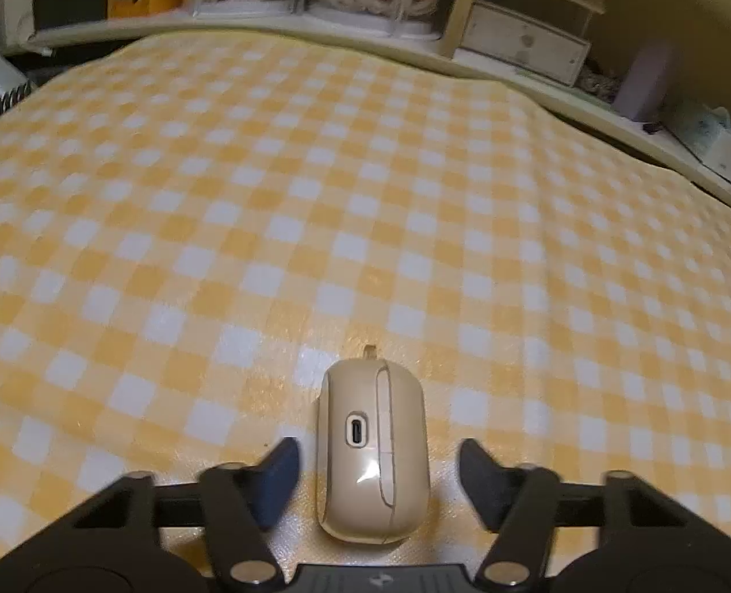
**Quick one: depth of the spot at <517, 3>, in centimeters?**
45.5cm from the camera.

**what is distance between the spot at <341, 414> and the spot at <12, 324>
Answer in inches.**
About 7.2in apart.

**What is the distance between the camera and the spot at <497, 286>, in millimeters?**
Looks like 254mm.

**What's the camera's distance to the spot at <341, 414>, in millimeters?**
Roughly 153mm from the viewpoint.

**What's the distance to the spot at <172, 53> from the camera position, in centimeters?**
Close to 38.0cm.

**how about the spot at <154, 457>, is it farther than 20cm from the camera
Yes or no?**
No.

